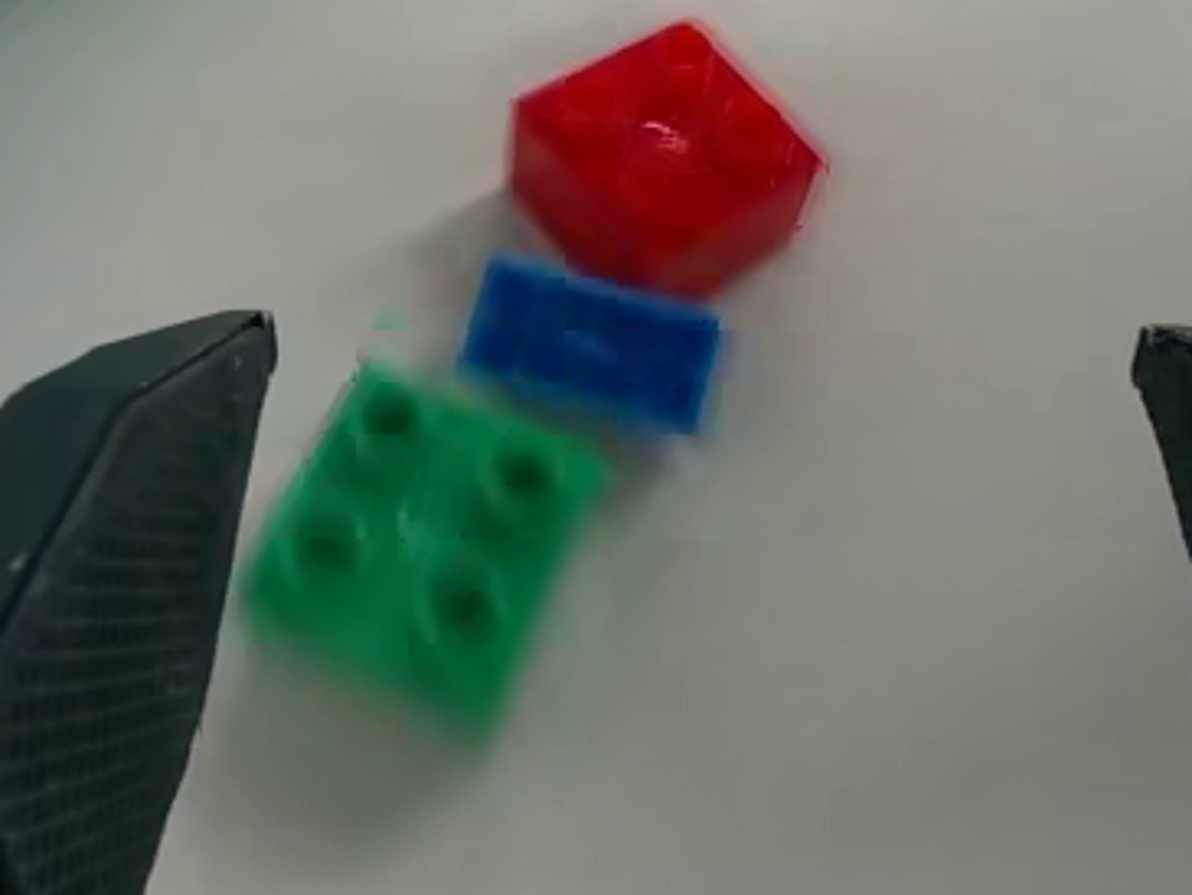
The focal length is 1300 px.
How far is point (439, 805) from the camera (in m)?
0.144
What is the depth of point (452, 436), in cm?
15.0
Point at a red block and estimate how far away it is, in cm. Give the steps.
Location: (658, 164)
Edge pixels: (575, 72), (746, 265)
Span in pixels = √((746 - 575)² + (265 - 72)²) = 258 px
Real span ≈ 3.6 cm
Distance = focal length · real span / span in pixels = 1300 · 3.6 / 258 = 18.1 cm
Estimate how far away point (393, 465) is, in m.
0.147
